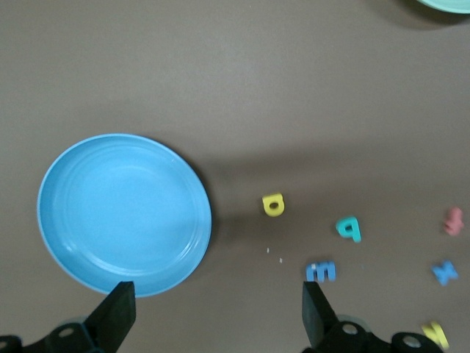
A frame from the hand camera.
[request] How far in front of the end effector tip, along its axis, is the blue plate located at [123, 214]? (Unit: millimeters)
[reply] The gripper's remaining advance to be level with the blue plate located at [123, 214] is 179 millimeters.
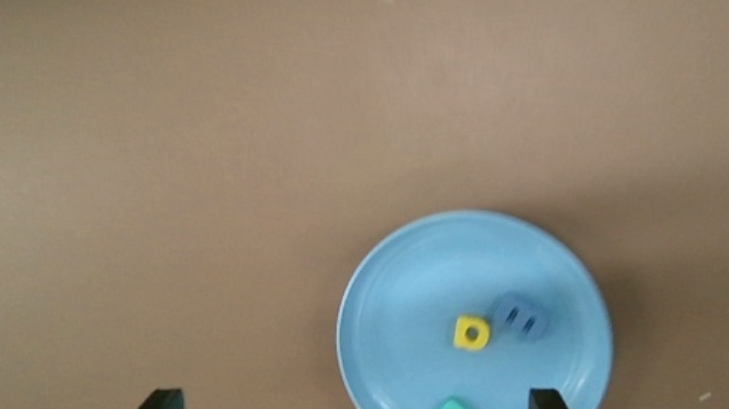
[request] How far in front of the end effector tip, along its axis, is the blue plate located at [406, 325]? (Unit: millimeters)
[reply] The gripper's remaining advance to be level with the blue plate located at [406, 325] is 279 millimeters.
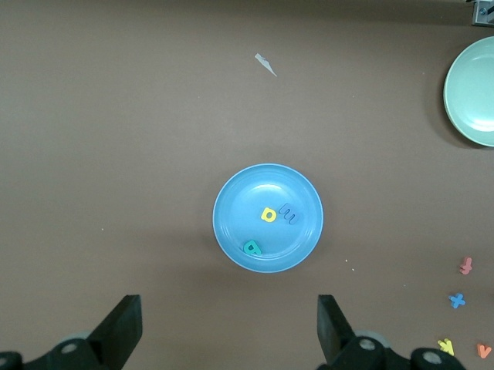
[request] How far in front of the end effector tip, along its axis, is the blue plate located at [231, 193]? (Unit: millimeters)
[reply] The gripper's remaining advance to be level with the blue plate located at [231, 193] is 383 millimeters.
